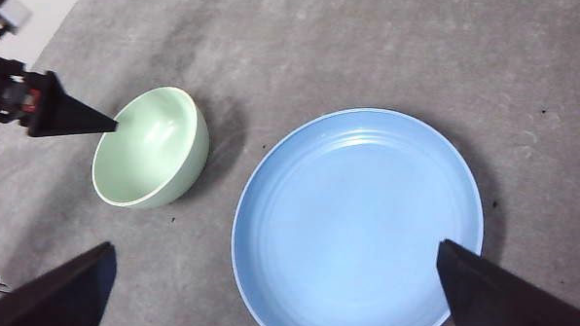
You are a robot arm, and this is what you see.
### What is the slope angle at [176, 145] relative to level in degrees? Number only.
4

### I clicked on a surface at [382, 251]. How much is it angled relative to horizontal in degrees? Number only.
8

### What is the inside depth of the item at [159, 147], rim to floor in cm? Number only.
5.3

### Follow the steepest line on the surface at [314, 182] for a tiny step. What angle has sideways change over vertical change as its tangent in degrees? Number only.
63

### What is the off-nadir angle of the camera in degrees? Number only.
37

